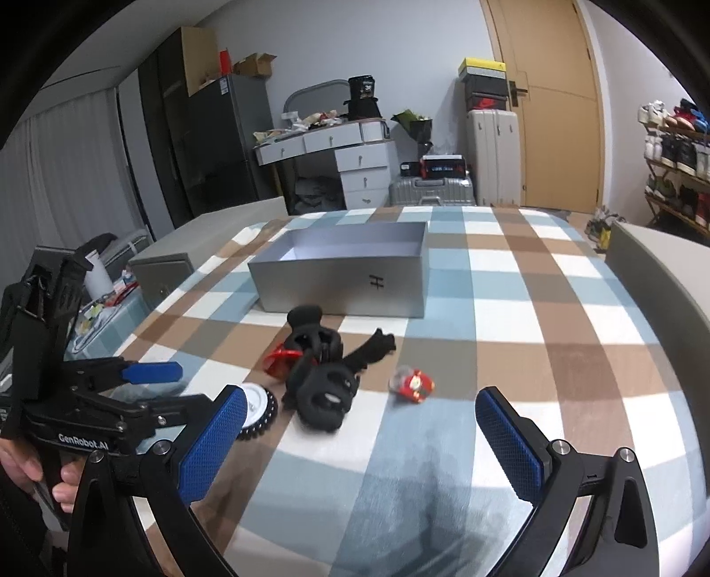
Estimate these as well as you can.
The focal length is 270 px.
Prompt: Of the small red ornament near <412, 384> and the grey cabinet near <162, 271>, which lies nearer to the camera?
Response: Pretty sure it's the small red ornament.

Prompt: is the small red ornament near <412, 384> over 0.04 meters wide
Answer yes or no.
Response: No

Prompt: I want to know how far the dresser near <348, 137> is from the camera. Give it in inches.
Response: The depth is 57.8 inches.

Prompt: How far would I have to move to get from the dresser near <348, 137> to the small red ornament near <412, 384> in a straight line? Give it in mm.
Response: Estimated: 1717 millimeters.

